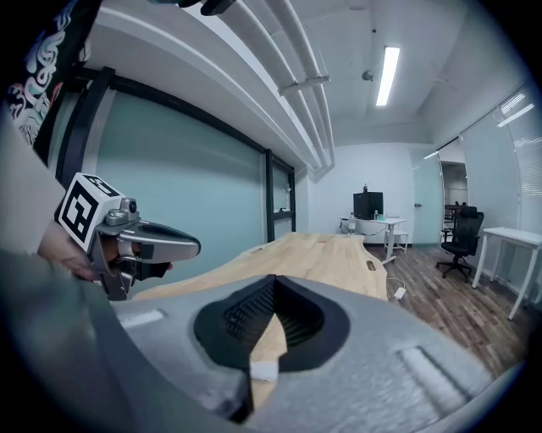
Which is closer to where the photo was taken from, the spot at (251, 187) or the spot at (384, 172)?
Answer: The spot at (251, 187)
I need to know which is nearer the camera, the spot at (282, 125) or the spot at (182, 194).
Answer: The spot at (182, 194)
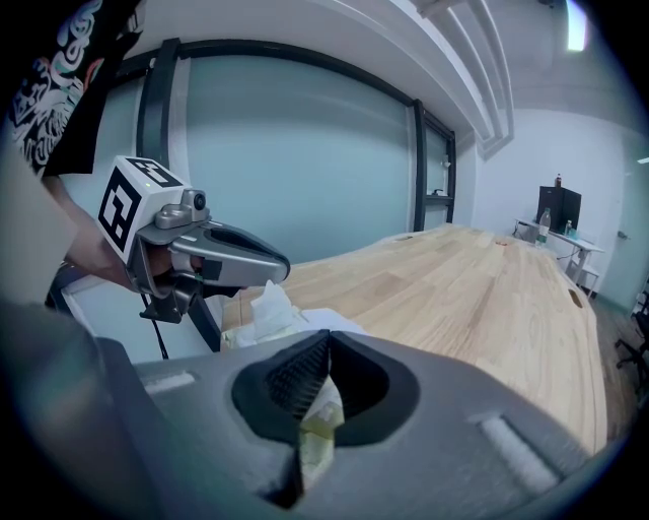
Which is closer to where the photo was taken from, the white wipe tuft at (271, 304) or the pack at (319, 324)?
Answer: The white wipe tuft
I need to know which is nearer the camera, the spot at (372, 211) or the spot at (237, 138).
Answer: The spot at (237, 138)
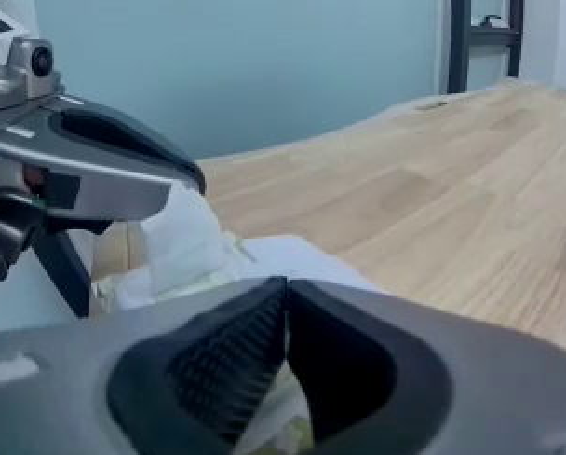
Which is closer to where the photo was taken from, the spot at (291, 60) or the pack at (276, 256)?
Answer: The pack at (276, 256)
I need to know which is nearer the camera, the spot at (505, 15) or the spot at (101, 213).
Answer: The spot at (101, 213)
